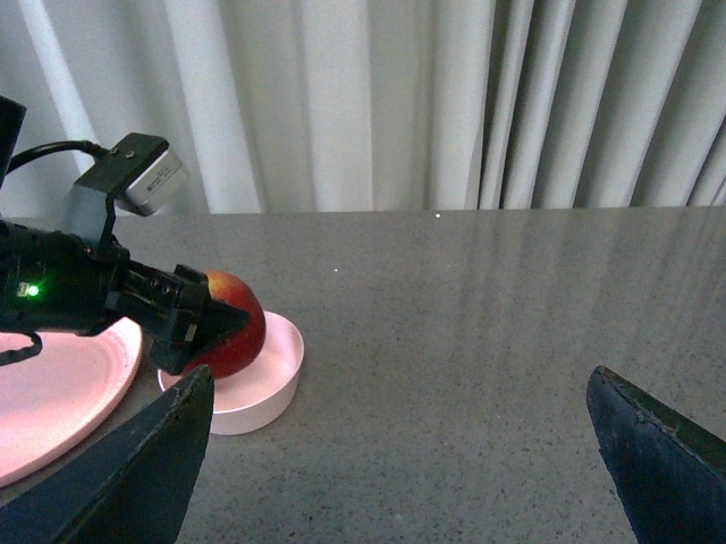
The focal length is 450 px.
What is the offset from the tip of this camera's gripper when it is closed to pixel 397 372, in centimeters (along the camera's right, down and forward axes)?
(2.4, 6.7, 32.6)

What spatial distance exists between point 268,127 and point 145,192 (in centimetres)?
45.9

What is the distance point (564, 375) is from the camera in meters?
0.421

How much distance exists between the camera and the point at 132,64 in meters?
0.625

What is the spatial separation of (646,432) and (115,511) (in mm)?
90

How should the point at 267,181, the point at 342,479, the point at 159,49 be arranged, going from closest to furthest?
the point at 342,479
the point at 159,49
the point at 267,181

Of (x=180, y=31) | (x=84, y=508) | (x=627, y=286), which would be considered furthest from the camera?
(x=180, y=31)

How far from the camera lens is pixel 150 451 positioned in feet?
0.244

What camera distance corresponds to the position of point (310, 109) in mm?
656

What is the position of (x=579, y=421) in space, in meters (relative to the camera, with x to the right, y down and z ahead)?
(0.181, 0.121, 0.376)

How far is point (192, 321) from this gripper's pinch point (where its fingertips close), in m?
0.234

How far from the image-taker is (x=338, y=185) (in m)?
0.719

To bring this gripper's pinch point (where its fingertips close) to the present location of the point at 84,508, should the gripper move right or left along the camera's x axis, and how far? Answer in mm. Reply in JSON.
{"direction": "left", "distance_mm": 46}

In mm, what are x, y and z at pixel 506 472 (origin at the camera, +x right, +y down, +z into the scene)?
(108, 146, 337)

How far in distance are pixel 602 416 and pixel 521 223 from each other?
64.8 centimetres

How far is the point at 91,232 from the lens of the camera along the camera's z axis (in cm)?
26.0

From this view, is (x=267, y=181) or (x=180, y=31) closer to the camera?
(x=180, y=31)

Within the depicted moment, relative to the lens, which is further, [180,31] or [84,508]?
[180,31]

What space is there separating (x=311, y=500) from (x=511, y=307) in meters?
0.307

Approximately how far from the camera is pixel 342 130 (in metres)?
0.665

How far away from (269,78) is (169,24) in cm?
14.2

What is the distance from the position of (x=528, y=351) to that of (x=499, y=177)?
13.35 inches

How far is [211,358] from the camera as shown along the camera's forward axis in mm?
342

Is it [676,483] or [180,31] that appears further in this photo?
[180,31]

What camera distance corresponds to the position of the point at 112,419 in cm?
38.1

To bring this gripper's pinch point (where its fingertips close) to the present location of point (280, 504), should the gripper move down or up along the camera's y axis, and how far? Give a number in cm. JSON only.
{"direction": "down", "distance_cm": 13.8}

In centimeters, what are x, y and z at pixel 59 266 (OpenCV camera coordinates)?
(-16.7, -0.6, 24.6)
